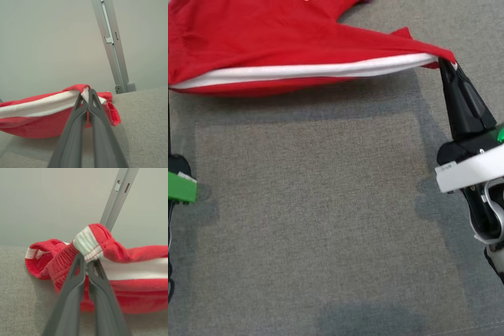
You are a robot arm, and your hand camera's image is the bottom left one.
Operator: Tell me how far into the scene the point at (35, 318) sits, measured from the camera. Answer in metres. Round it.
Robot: 0.17 metres
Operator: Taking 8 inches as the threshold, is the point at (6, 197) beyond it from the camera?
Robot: Yes
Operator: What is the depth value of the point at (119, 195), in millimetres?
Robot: 556 millimetres
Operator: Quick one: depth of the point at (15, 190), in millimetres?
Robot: 456 millimetres
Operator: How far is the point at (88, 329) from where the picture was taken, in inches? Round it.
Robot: 7 inches
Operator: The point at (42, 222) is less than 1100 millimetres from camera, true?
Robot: Yes
